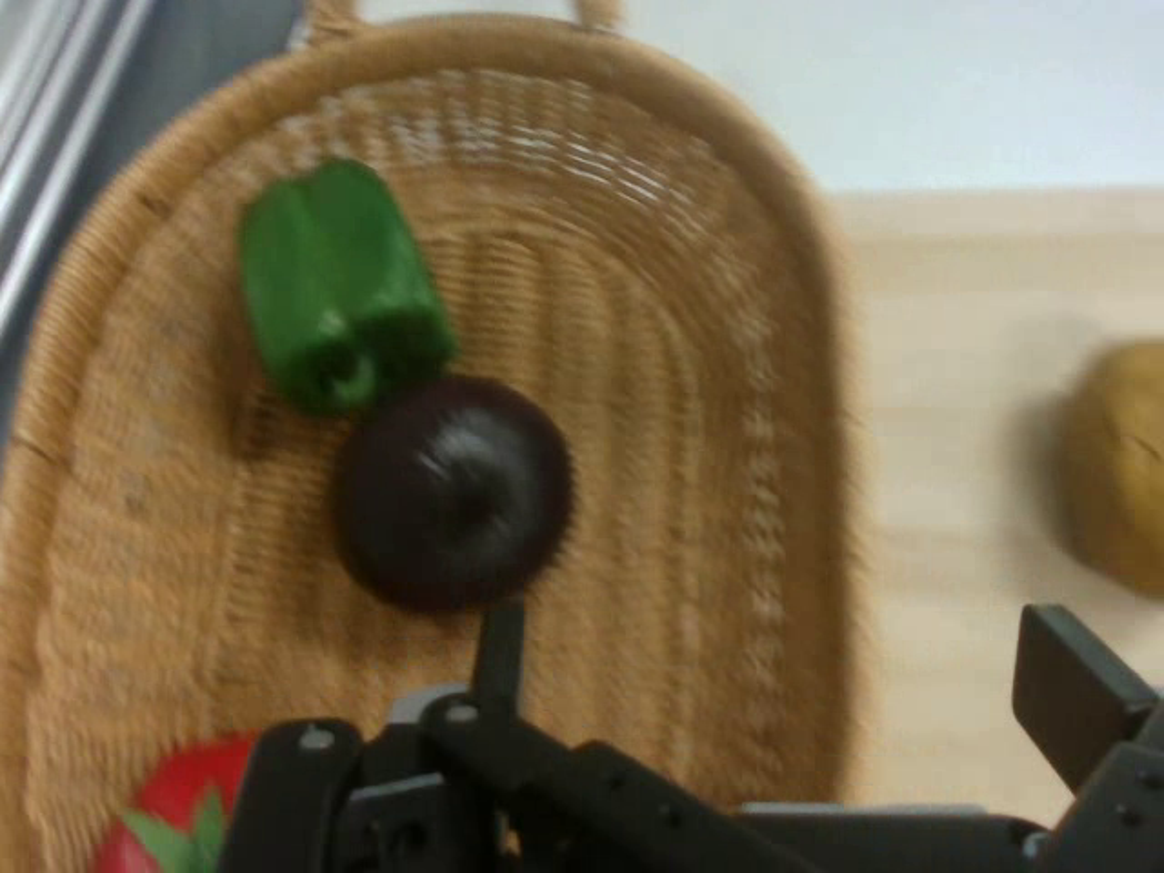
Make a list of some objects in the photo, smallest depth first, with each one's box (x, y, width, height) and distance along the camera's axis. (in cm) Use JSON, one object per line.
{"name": "red tomato", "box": [95, 737, 160, 136], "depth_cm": 33.6}
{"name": "brown potato", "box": [1062, 342, 102, 256], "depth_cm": 35.1}
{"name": "green bell pepper", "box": [240, 160, 217, 255], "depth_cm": 35.7}
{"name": "wicker basket", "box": [0, 4, 858, 869], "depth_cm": 42.7}

